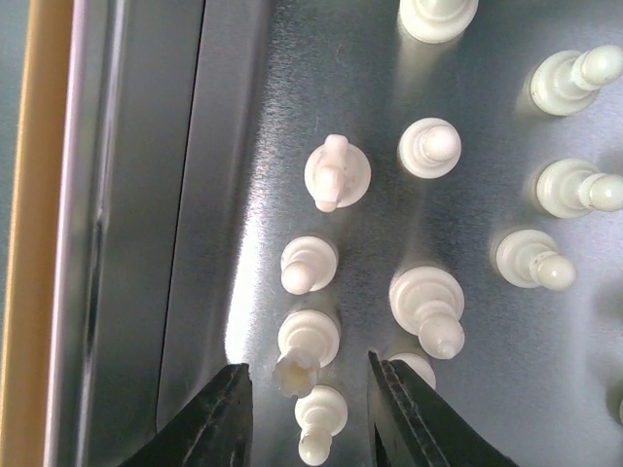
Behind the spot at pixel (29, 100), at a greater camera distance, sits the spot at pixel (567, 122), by 4 cm.
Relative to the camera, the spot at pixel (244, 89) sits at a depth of 12 cm.
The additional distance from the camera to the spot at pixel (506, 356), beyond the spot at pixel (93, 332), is 3 cm.
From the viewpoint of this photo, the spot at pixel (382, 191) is 12 cm away.
